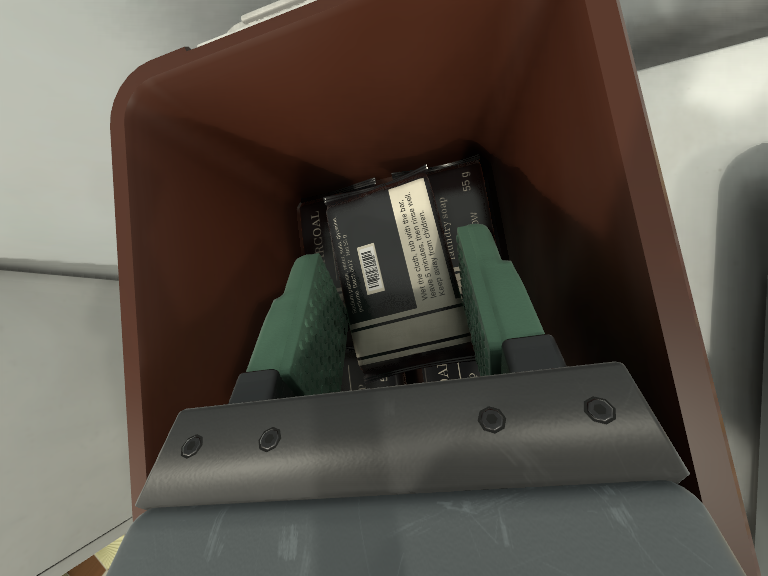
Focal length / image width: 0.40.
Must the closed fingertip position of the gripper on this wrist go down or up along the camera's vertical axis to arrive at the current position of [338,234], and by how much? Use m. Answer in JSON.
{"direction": "up", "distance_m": 0.019}

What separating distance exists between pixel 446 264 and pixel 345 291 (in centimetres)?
4.4

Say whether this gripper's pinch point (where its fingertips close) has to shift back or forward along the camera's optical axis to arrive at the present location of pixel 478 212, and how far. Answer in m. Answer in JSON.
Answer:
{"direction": "forward", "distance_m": 0.041}

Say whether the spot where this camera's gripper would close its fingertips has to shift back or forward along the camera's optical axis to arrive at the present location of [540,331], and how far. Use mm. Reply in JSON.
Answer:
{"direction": "back", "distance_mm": 55}

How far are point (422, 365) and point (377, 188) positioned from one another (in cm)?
8.1

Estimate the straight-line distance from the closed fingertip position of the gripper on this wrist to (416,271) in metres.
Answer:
0.01

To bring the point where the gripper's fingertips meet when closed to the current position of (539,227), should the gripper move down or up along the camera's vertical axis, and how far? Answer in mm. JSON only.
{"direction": "up", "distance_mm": 20}

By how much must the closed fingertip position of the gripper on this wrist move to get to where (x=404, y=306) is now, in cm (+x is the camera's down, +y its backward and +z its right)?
(1.2, -0.3, 0.4)

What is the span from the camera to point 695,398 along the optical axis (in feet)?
0.24

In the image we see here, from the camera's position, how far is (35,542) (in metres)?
0.41

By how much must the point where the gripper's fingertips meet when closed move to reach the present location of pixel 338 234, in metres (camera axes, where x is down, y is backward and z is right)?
(-0.019, -0.014, -0.025)

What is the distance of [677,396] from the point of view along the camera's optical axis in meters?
0.07

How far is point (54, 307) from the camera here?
1.550ft

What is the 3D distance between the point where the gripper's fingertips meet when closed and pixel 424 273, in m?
0.01

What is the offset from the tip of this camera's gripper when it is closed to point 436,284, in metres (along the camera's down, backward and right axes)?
(0.003, -0.001, 0.016)

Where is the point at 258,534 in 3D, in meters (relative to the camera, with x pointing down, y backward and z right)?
(0.040, -0.053, -0.020)

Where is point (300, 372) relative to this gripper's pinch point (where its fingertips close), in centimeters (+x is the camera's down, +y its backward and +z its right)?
(2.8, 3.9, -2.8)

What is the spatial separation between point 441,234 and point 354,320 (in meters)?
0.05

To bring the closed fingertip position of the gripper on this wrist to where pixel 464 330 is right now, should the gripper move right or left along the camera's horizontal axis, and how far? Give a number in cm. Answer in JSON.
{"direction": "right", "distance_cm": 2.7}

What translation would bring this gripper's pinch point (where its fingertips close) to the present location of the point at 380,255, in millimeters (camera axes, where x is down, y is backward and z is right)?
(-10, -8, -6)
